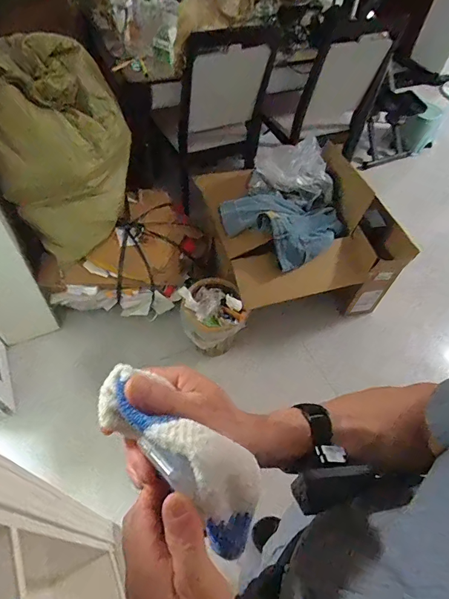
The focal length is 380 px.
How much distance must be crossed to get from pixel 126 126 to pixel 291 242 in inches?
32.88

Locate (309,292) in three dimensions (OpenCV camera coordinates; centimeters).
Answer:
(36.9, -3.0, 163.1)

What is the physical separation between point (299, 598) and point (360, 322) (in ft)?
5.545

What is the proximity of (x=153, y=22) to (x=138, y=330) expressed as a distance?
1.326 m

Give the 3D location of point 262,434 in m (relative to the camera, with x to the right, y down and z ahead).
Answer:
(0.033, 0.117, 0.327)

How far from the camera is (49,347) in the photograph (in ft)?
5.589

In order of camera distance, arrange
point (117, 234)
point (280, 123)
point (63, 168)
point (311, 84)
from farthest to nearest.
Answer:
point (280, 123) > point (311, 84) > point (117, 234) > point (63, 168)

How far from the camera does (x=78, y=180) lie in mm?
1368

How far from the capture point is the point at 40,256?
1488 mm

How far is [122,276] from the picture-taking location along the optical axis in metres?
1.592

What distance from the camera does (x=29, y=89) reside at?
114.5cm

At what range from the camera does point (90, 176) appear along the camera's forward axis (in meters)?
1.367

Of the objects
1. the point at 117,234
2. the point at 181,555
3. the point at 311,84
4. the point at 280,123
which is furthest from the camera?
the point at 280,123

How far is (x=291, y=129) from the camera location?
6.598ft

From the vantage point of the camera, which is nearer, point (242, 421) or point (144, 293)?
point (242, 421)

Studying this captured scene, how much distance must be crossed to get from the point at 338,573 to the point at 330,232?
1.396 m

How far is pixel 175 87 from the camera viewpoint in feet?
4.968

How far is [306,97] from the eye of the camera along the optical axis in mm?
1946

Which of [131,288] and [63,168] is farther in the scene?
[131,288]

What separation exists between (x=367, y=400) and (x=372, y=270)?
1329mm

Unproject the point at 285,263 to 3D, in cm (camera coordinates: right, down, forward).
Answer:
(24.9, -14.7, 153.8)

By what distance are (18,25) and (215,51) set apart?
868mm

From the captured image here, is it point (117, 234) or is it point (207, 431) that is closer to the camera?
point (207, 431)
